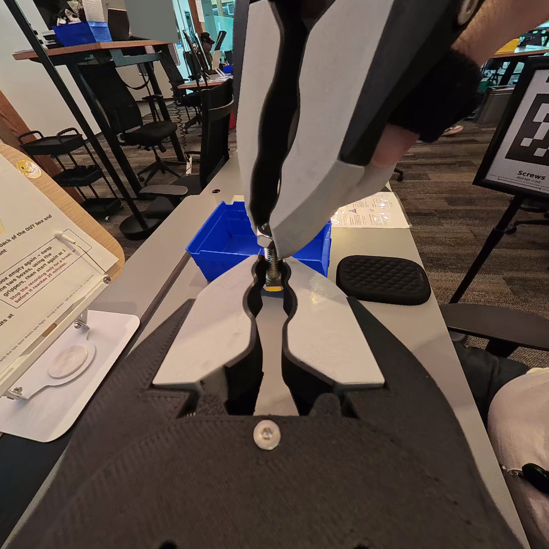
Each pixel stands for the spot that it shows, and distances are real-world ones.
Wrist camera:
The estimated distance from the spot at pixel (456,189) to the spot at pixel (104,217) is 11.1 feet.
Measured from the camera, the spot at pixel (444,188) is 7.0 feet away.
The depth of the spot at pixel (96,210) is 7.2 feet.
The z-distance from the camera to the spot at pixel (361,122) is 0.2 feet.
The spot at pixel (456,189) sits 6.9 feet from the camera.
Compared with the spot at pixel (99,119), the spot at pixel (104,217) is farther from the lens by 1.0 feet.
In this image, the depth of the spot at pixel (378,363) is roughly 0.2 feet.
